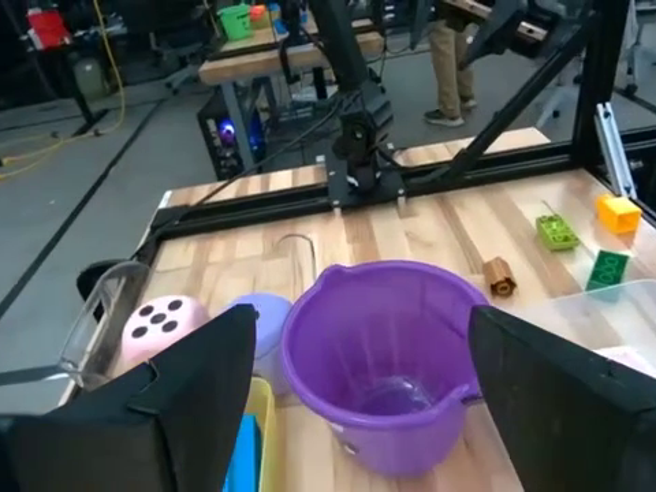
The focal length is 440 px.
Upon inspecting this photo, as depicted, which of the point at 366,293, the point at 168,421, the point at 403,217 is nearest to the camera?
the point at 168,421

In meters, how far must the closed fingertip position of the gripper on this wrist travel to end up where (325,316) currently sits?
0.297

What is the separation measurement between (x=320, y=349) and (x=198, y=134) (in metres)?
3.513

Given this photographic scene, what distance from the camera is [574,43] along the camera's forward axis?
0.614m

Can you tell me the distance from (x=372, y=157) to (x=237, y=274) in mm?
281

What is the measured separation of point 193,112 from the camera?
4.094 metres

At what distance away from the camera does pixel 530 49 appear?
0.452 meters

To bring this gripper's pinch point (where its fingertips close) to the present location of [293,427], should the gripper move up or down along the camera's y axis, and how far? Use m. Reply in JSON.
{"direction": "down", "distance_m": 0.160}

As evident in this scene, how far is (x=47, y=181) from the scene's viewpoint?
3.335m

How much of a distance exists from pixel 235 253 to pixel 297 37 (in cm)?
148.7

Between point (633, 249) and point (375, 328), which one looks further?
point (633, 249)

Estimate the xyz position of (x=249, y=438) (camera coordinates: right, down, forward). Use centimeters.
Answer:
(-7.1, 17.3, 39.5)

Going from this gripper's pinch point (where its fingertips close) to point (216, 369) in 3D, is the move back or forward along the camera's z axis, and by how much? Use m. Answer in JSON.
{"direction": "back", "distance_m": 0.032}

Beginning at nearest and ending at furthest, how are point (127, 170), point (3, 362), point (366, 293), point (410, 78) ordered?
1. point (366, 293)
2. point (3, 362)
3. point (127, 170)
4. point (410, 78)

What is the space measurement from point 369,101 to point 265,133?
2.204 metres

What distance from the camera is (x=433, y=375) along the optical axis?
42.4 cm

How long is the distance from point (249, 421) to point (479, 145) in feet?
1.759

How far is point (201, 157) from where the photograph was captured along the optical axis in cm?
320.5

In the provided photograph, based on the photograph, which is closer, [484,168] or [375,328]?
[375,328]

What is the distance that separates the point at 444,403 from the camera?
10.90 inches

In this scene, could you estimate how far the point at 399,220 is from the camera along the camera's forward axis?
0.699m

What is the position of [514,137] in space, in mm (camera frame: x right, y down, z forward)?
(353, -206, 838)

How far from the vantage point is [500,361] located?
0.294 ft

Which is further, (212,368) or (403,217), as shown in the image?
(403,217)

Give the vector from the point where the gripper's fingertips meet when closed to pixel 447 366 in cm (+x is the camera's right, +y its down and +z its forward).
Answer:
(10.0, 9.1, 29.5)

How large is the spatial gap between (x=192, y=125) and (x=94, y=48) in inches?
43.73

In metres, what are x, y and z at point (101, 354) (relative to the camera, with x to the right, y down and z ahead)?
(-0.275, 0.132, 0.533)
